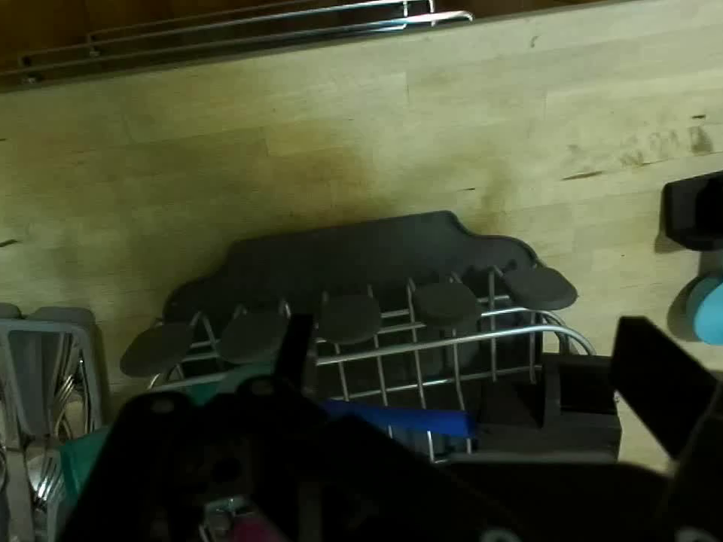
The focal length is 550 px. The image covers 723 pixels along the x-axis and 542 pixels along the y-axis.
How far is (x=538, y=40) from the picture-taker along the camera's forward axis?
14.97 inches

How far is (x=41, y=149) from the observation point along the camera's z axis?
1.286ft

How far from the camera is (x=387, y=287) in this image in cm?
44.3

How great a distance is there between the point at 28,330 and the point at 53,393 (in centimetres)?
6.6

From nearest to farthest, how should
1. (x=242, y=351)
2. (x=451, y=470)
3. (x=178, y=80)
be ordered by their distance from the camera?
(x=451, y=470) < (x=242, y=351) < (x=178, y=80)

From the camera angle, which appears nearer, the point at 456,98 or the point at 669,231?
the point at 456,98

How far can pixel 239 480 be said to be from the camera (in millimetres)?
115

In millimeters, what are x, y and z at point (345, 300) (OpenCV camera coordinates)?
(-11, 20, 376)

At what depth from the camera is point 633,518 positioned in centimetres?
8.3

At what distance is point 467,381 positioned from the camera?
47.5 centimetres

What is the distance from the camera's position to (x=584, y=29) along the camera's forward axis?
379 mm

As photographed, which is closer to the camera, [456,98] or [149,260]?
[456,98]

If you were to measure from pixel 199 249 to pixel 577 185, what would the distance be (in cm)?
30.2

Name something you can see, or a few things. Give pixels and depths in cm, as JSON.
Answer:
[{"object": "black block", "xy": [550, 436], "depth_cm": 34.7}, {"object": "wooden counter", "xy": [324, 150], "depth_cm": 40.7}, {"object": "dish rack", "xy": [340, 256], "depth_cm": 43.2}]

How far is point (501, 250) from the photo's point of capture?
1.430ft

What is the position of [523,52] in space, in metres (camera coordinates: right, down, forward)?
(0.112, -0.151, 0.383)

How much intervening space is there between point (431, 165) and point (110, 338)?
303mm

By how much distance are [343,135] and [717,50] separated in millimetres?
269
